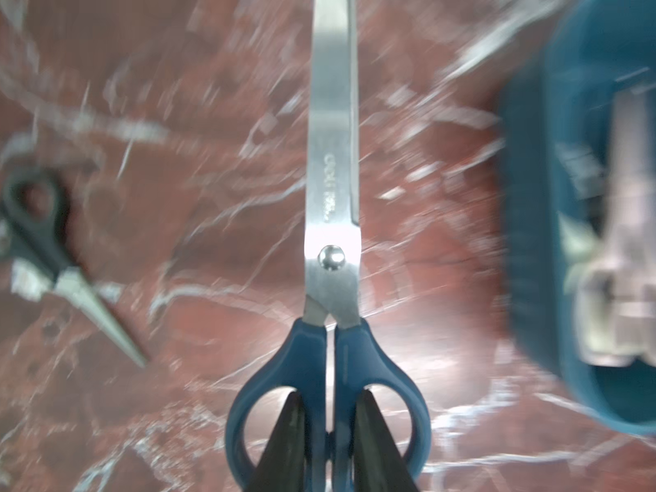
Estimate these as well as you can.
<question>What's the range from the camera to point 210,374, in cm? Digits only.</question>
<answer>19.6</answer>
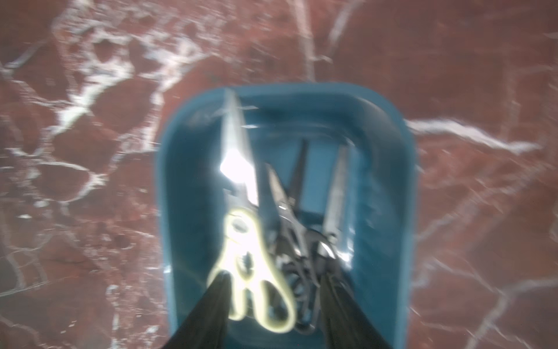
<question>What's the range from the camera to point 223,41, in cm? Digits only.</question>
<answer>17.8</answer>
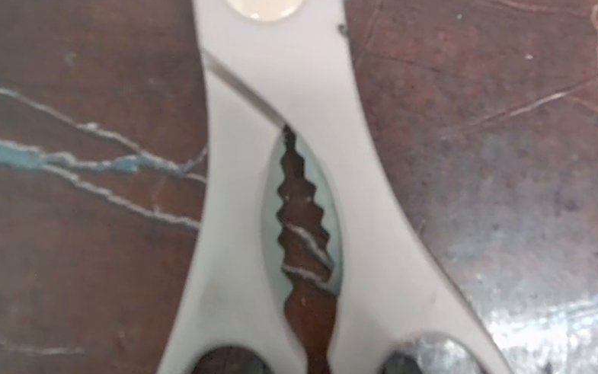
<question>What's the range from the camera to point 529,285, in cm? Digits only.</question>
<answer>10.3</answer>
